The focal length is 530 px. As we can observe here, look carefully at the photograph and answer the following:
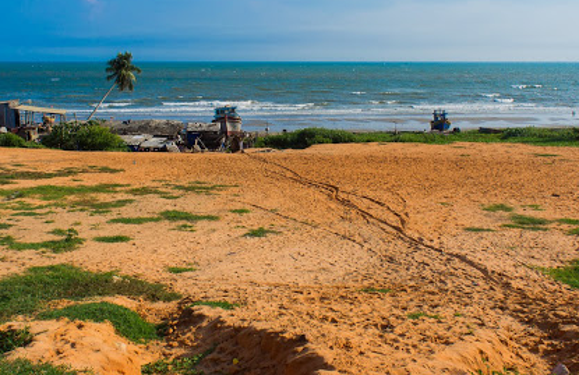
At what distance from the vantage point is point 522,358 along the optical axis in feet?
19.9

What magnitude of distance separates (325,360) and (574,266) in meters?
6.09

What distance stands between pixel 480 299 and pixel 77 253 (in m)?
6.94

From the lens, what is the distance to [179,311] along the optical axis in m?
7.39

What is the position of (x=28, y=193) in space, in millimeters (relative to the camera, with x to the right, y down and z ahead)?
(-7138, 143, 14648)

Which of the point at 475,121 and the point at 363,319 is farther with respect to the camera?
the point at 475,121

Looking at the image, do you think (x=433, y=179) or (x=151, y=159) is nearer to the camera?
(x=433, y=179)

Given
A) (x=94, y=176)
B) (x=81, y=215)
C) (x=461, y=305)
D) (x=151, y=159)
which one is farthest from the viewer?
(x=151, y=159)

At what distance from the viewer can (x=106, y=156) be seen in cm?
2278

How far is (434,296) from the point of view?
8083mm

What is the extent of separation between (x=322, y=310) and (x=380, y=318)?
0.77 metres

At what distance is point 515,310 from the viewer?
751 cm

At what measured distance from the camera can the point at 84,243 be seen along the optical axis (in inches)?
410

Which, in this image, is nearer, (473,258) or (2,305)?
(2,305)

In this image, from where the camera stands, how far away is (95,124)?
91.0ft

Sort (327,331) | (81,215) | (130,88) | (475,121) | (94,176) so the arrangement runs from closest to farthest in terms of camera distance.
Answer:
1. (327,331)
2. (81,215)
3. (94,176)
4. (130,88)
5. (475,121)

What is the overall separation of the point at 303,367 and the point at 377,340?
1.13 meters

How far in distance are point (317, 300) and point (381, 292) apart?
3.73ft

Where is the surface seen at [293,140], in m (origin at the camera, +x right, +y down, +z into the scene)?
(0.23, -2.65, 29.62)

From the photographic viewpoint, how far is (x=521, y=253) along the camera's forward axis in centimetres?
1027

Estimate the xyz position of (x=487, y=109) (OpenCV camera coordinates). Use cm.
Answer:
(2199, -870, 5897)

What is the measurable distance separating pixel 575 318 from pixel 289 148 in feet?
74.5

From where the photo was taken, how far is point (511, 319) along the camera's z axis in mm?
7156
